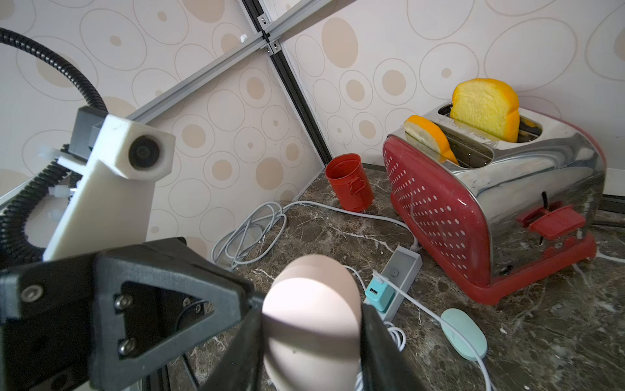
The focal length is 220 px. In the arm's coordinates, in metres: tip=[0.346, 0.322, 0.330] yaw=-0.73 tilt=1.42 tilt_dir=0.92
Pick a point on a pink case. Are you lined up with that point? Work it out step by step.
Pink case: at (310, 321)
Spot straight below the gripper: (313, 318)
Gap right in the image: about 0.005 m
Gap up in the image: about -0.007 m
Image right, in the arm's axes = (cos(yaw), sin(yaw)) = (cos(-0.73), sin(-0.73)) = (0.745, -0.667)
Image up, in the arm's axes = (-sin(yaw), cos(yaw)) = (0.667, 0.745)
Move = gap right * image right + gap up * image up = 0.005 * (0.745, -0.667) + (-0.007) * (0.667, 0.745) = (-0.001, -0.009) m
New position = tip + move = (0.346, 0.322) + (-0.001, -0.009) = (0.345, 0.313) m
Distance to move = sqrt((-0.001)^2 + (-0.009)^2) = 0.009 m
Lined up (within 0.02 m)? 0.009 < 0.02, so yes
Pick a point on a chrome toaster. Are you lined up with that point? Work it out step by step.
Chrome toaster: at (542, 168)
Spot straight below the gripper: (313, 318)
Gap right in the image: about 0.214 m
Gap up in the image: about 0.163 m
Image right, in the arm's axes = (cos(yaw), sin(yaw)) = (cos(-0.73), sin(-0.73)) = (0.745, -0.667)
Image up, in the arm's axes = (-sin(yaw), cos(yaw)) = (0.667, 0.745)
Move = gap right * image right + gap up * image up = 0.214 * (0.745, -0.667) + 0.163 * (0.667, 0.745) = (0.268, -0.021) m
New position = tip + move = (0.346, 0.322) + (0.268, -0.021) = (0.614, 0.301) m
Distance to move = sqrt(0.268^2 + (-0.021)^2) = 0.269 m
Lined up (within 0.02 m)? 0.269 >= 0.02, so no
